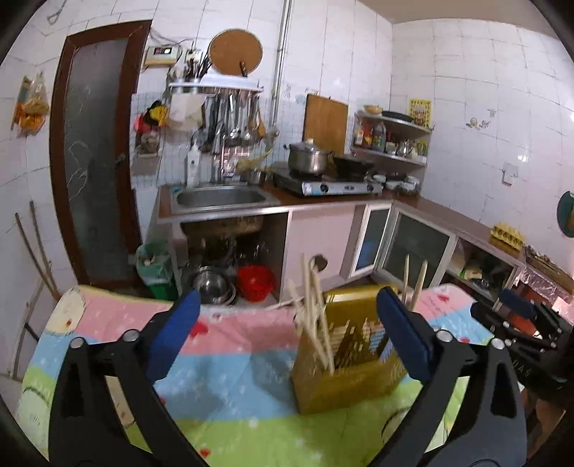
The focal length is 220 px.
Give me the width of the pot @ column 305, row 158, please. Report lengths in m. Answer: 0.23 meters
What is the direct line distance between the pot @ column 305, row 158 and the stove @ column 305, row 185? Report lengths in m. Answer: 0.19 meters
